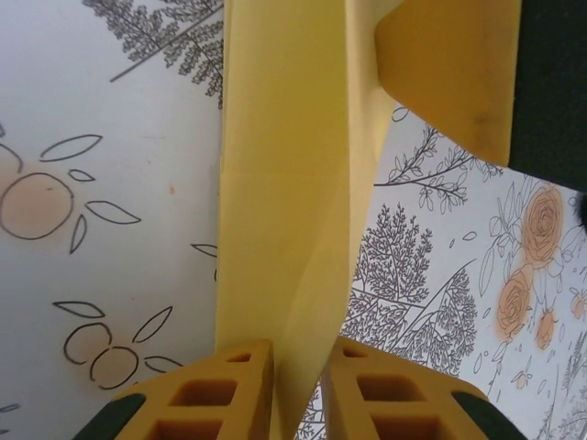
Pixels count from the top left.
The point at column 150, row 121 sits 3.0 in from the camera.
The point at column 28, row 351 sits 2.7 in from the camera.
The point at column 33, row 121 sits 2.6 in from the camera.
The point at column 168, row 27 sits 3.0 in from the camera.
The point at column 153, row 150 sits 3.0 in from the camera.
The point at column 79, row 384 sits 2.9 in from the camera.
